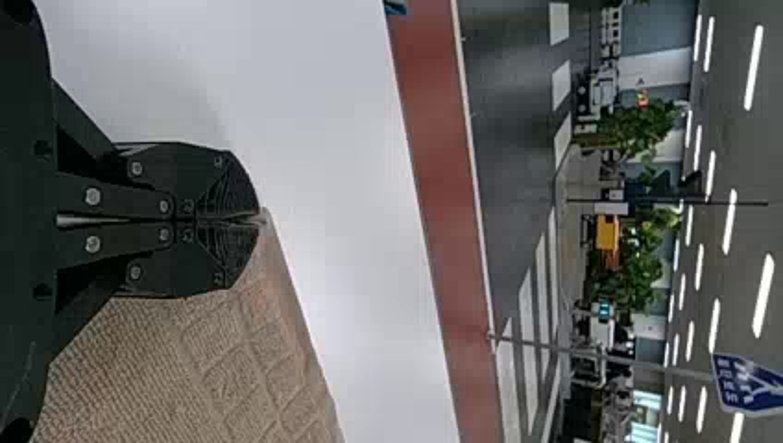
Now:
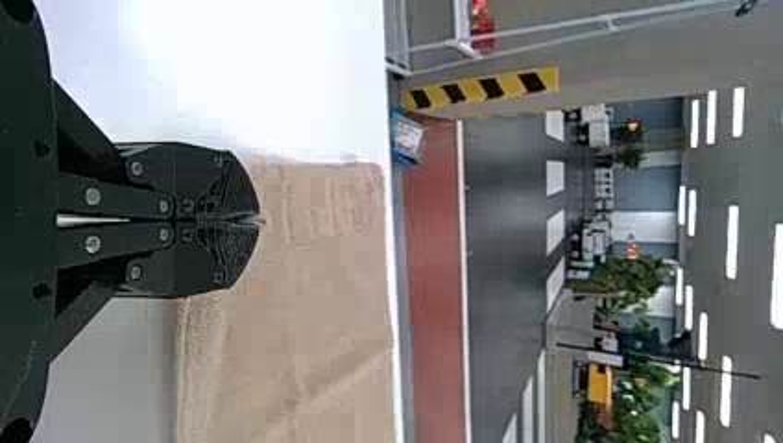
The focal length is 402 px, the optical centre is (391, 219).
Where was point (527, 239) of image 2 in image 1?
[532, 97]
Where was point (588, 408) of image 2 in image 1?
[596, 255]
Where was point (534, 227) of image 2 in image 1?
[539, 83]
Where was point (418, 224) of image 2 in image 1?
[415, 86]
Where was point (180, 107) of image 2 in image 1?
out of view
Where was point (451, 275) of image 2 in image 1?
[457, 141]
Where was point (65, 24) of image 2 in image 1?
out of view
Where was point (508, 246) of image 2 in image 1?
[513, 104]
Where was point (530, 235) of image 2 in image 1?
[535, 92]
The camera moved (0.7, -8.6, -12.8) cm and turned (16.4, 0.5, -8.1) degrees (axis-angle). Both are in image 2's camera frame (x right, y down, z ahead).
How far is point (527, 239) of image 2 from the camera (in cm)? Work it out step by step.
Same point in image 1: (532, 97)
Lens distortion: small
With the camera's turn undone = (532, 97) rotated by (-16.4, -0.5, 8.1) degrees = (530, 235)
Disparity in y = 235 - 239 = -4 px, too small to triangulate
Depth by eye: about 504.7 cm
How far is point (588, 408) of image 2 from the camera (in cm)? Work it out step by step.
Same point in image 1: (596, 255)
Lens distortion: small
With the camera's turn undone = (596, 255) rotated by (-16.4, -0.5, 8.1) degrees = (592, 408)
Disparity in x = 592 - 588 = 4 px, too small to triangulate
Depth by eye: about 947.3 cm
